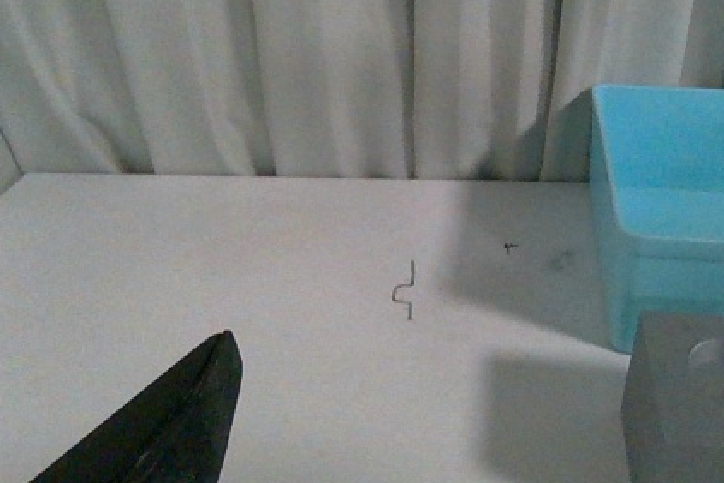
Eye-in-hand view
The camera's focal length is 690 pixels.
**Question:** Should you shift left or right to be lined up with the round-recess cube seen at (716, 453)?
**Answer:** right

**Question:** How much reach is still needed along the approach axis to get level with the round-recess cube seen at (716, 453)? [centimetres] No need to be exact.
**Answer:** 13 centimeters

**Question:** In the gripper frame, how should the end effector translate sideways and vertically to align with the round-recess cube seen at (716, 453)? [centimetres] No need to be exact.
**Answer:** right by 11 centimeters; down by 18 centimeters

